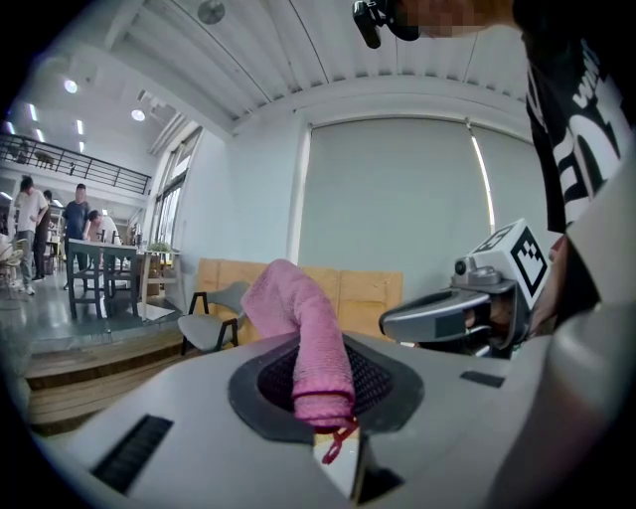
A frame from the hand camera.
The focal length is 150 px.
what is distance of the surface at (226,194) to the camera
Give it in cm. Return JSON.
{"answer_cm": 156}
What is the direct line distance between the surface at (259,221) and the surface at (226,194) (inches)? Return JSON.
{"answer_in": 29}
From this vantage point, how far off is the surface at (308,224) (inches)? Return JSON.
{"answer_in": 53}
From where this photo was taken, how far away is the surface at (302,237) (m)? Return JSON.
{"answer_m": 1.36}
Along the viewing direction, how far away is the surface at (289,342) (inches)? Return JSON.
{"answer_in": 3}
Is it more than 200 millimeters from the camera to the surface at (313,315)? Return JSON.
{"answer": false}
